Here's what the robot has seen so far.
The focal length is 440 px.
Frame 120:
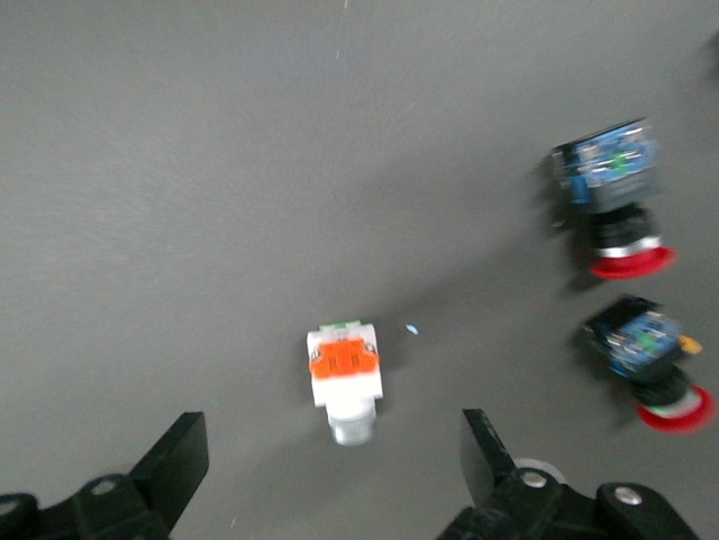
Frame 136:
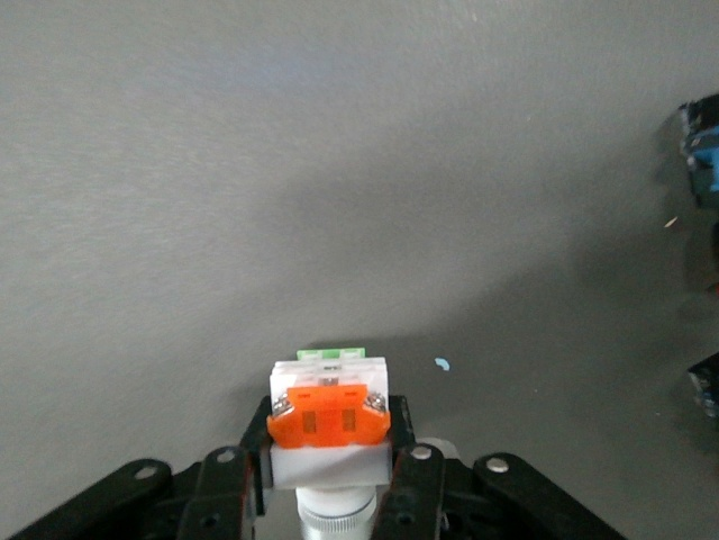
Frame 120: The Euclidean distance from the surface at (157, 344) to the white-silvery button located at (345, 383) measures 4.4 in.
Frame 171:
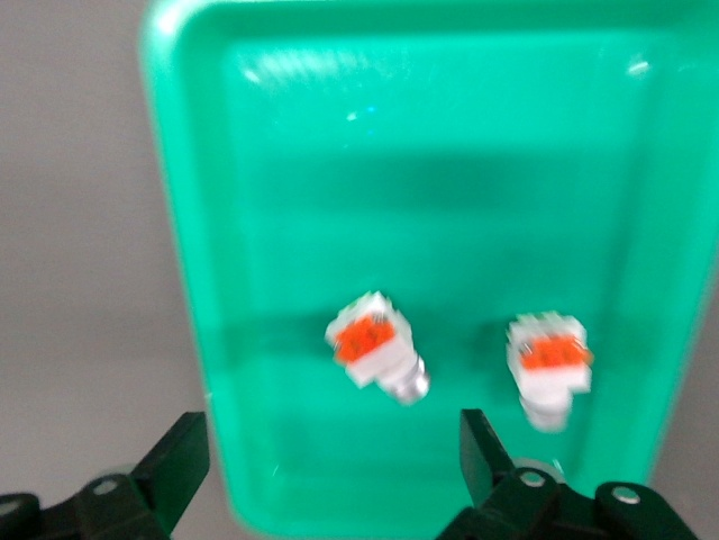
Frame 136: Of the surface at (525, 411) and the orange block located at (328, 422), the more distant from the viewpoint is the surface at (525, 411).
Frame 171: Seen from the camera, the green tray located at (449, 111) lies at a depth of 8.5 in.
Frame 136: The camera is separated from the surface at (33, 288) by 6.1 in.
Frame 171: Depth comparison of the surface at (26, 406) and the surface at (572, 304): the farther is the surface at (26, 406).
